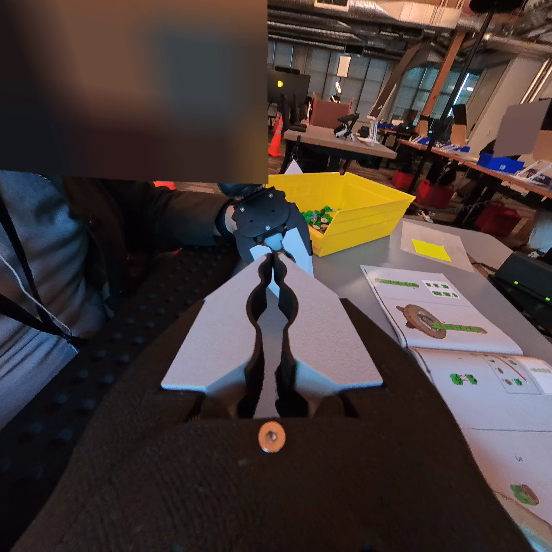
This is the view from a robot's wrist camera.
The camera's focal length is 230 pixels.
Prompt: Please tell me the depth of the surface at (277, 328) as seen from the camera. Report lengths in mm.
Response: 301

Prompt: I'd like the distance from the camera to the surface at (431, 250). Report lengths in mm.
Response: 558

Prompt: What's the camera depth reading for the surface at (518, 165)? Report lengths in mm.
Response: 2116

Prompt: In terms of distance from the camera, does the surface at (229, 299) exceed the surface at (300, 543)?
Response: yes

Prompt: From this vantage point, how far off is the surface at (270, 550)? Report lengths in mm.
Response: 37

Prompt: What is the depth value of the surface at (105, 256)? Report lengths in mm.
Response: 285

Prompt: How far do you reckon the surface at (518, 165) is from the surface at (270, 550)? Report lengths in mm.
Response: 3217

